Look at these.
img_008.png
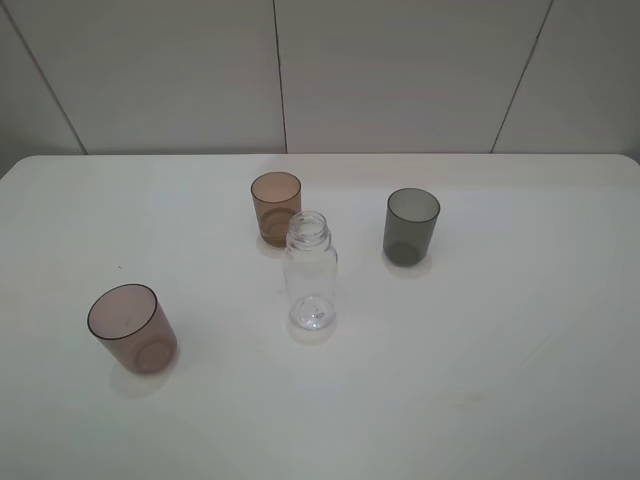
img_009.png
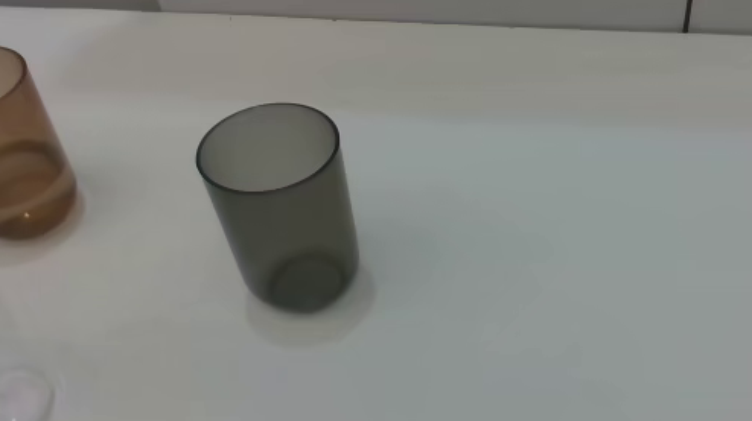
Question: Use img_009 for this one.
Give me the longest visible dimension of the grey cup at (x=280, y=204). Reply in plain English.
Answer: It's 10.8 centimeters long.

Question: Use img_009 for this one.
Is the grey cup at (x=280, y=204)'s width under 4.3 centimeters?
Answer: no

